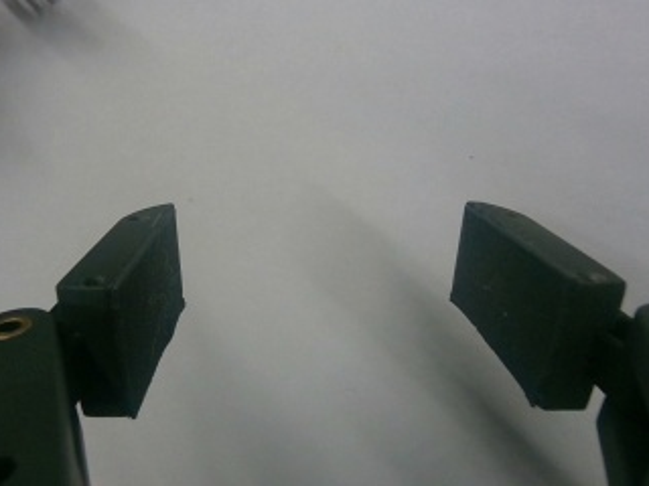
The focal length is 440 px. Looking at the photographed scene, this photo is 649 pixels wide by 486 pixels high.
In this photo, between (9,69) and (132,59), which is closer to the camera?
(132,59)

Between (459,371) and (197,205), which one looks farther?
(197,205)

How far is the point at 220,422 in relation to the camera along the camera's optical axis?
13.8 centimetres

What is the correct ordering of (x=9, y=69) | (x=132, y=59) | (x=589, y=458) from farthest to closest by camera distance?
1. (x=9, y=69)
2. (x=132, y=59)
3. (x=589, y=458)

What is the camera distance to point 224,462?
13.2cm

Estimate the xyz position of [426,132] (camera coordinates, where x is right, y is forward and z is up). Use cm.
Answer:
(3.7, 16.4, 4.0)

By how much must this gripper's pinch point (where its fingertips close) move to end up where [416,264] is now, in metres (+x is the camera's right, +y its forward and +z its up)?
(0.030, 0.031, 0.000)

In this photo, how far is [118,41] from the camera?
254mm

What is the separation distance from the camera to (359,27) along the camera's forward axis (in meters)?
0.199

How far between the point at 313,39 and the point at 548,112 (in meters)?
0.107

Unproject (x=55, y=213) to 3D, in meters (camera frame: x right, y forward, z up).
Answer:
(-0.131, 0.204, 0.014)

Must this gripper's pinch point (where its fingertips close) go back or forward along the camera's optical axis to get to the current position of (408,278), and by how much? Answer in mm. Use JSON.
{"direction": "forward", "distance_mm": 29}

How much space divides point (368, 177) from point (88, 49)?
8.35 inches

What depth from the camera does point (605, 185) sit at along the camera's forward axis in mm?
138

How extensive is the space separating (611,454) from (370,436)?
6.8 centimetres

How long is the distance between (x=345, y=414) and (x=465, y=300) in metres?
0.053

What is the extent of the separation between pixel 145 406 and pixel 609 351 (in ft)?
0.448

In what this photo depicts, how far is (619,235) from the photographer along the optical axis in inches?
5.15

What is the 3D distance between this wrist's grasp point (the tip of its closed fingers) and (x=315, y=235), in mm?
47

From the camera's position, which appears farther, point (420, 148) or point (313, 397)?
point (420, 148)

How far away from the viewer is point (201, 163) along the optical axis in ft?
0.623

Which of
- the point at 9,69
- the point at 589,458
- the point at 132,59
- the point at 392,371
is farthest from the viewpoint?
the point at 9,69

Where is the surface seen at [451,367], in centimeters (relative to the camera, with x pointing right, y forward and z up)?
(3.5, 12.6, -3.5)

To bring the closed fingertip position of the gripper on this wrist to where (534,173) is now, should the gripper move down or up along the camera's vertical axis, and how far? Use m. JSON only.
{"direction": "up", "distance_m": 0.029}

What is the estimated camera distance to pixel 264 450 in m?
0.130

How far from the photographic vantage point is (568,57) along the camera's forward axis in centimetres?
16.2

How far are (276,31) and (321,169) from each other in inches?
3.54
